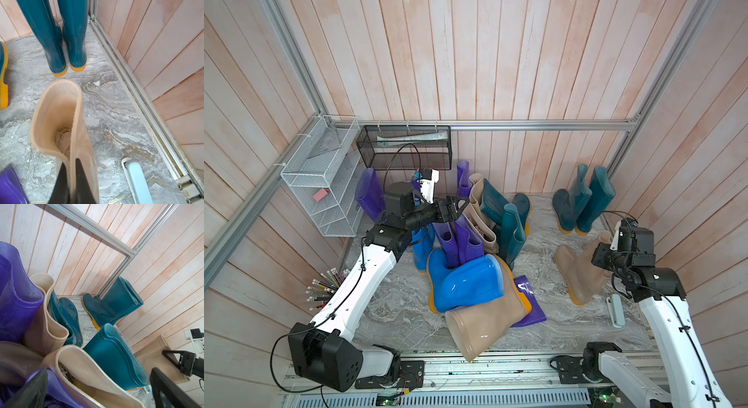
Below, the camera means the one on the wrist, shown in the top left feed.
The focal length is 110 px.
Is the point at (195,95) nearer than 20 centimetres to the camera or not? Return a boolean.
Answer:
False
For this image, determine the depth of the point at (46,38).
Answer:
About 22.1 centimetres
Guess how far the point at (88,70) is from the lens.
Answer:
About 40.3 centimetres
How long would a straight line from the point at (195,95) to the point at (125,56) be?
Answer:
About 24.4 centimetres
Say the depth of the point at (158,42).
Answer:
About 34.4 centimetres
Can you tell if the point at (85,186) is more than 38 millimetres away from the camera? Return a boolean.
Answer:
True
